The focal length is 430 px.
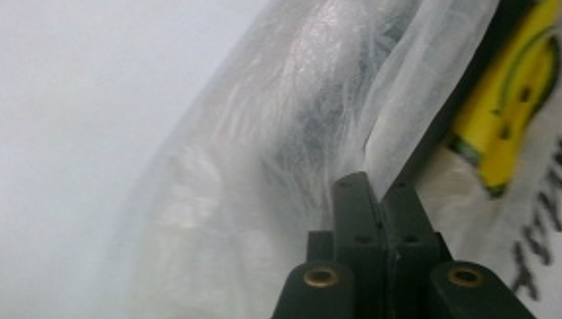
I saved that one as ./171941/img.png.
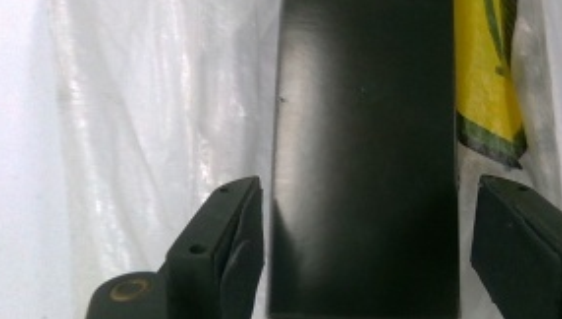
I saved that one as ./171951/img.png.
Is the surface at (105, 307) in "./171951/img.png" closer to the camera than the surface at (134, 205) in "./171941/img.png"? Yes.
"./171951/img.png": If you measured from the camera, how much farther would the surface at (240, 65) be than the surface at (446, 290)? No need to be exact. 10 centimeters.
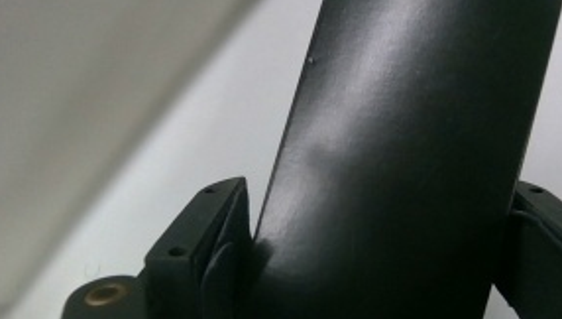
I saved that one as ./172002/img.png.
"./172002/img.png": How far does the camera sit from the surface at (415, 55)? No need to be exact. 8 centimeters.
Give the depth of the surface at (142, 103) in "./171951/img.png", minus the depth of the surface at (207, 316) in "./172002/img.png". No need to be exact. 11 centimeters.
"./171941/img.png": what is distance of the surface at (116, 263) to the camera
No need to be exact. 20 centimeters.
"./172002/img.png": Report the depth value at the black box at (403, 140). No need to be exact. 8 centimeters.
